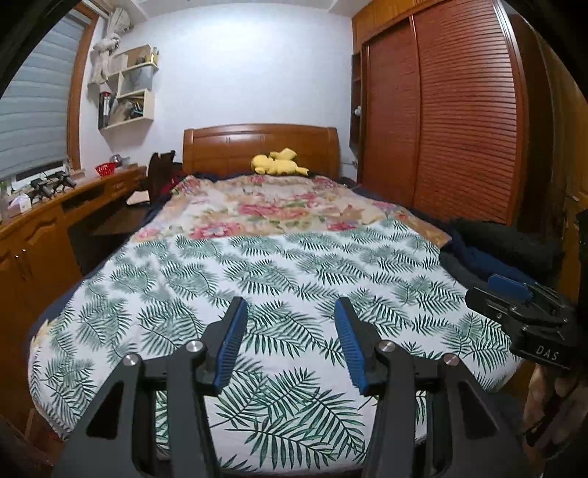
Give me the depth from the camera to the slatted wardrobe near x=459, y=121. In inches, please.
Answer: The slatted wardrobe near x=459, y=121 has a depth from the camera of 29.3 in.
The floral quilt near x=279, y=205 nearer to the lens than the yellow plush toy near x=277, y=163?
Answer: yes
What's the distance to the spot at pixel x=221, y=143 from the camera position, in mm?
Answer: From the lens, the spot at pixel x=221, y=143 is about 1834 mm away.
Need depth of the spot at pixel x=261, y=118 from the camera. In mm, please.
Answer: The camera sees the spot at pixel x=261, y=118 at a depth of 1886 mm.
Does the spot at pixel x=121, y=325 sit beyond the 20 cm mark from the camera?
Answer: yes
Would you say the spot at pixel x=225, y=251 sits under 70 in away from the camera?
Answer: yes
